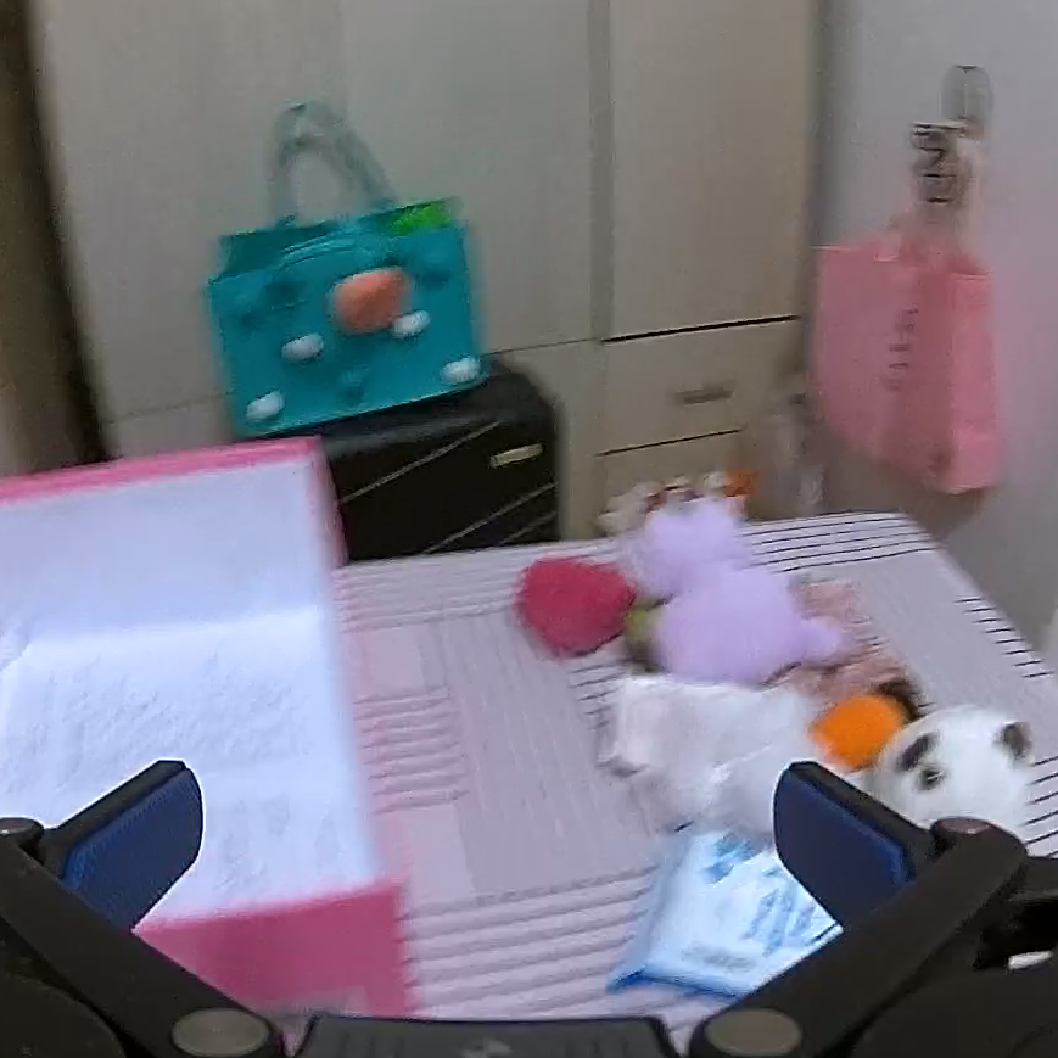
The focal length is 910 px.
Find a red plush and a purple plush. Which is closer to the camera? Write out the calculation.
Red plush: at (575, 605), depth ≈ 47.8 cm
Purple plush: at (729, 622), depth ≈ 42.2 cm
Depths: 42.2 < 47.8
Closer: purple plush
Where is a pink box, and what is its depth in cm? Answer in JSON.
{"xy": [74, 627], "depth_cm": 48.8}
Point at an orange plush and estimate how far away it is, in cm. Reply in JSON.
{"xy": [858, 727], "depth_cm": 38.0}
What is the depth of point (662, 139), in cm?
114.5
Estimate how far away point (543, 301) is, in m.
1.227
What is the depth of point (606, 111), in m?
1.104
